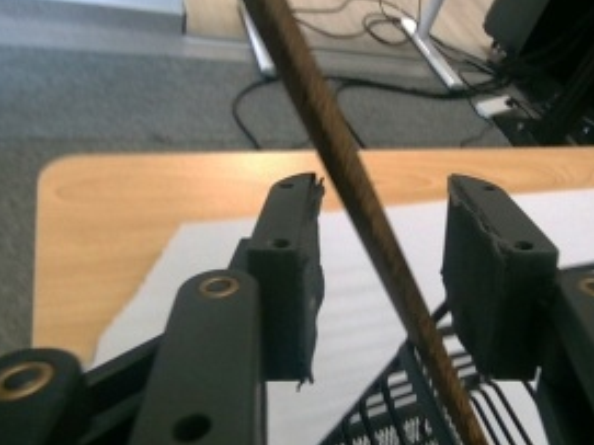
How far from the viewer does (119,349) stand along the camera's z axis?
9.21 inches

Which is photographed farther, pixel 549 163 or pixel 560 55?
pixel 560 55

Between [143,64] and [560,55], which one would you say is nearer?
[143,64]

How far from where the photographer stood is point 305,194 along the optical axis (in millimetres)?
99

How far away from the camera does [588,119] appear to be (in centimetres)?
166.0

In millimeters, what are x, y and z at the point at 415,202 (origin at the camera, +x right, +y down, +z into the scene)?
(95, -16, 374)

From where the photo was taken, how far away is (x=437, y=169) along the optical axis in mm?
414

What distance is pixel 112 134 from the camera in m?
1.259

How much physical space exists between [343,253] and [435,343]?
204 millimetres

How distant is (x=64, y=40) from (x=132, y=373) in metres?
1.642

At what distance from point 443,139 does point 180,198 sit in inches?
56.16

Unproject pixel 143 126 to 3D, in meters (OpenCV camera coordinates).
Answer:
(-0.399, -0.255, 1.304)

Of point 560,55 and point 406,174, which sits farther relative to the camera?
point 560,55

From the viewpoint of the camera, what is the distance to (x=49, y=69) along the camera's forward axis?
1371mm

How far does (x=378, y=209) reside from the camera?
0.099 m

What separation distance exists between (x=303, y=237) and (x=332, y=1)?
2.266 meters

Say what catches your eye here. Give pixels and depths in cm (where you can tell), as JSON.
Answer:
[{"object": "black wire basket", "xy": [404, 428]}, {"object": "brown chopstick", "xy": [349, 178], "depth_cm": 9.5}]

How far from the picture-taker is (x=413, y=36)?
204.0 centimetres
